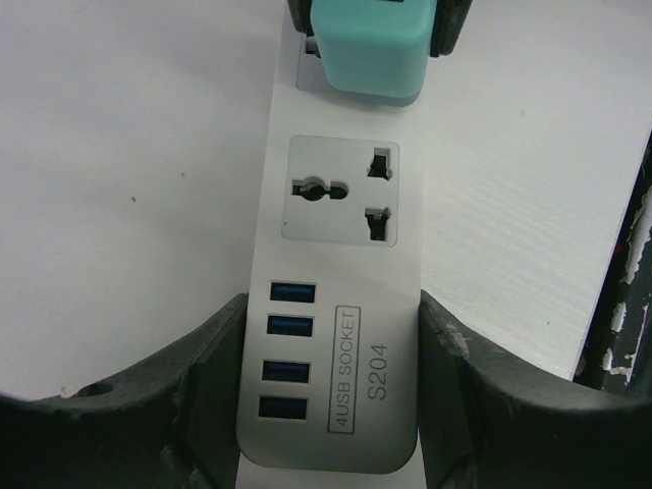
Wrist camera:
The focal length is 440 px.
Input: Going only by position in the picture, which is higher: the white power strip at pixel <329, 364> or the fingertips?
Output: The fingertips
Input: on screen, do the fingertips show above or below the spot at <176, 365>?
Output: Above
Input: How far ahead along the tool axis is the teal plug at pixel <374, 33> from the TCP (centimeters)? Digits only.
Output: 1.0
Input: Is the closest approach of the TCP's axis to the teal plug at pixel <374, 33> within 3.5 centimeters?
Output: No
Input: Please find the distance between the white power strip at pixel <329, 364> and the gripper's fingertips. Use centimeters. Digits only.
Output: 3.3
